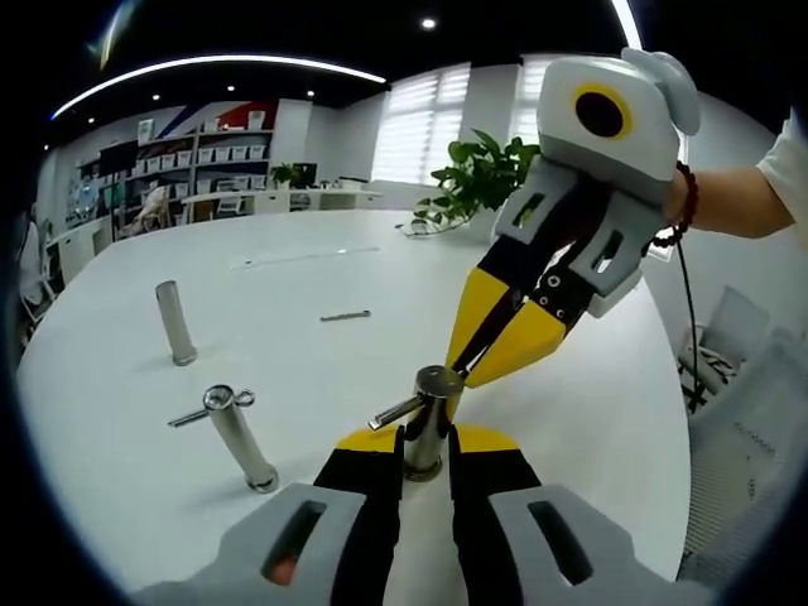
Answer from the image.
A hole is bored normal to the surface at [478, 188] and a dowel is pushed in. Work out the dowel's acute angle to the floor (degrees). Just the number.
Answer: 13
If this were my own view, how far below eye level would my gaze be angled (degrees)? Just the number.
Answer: 25
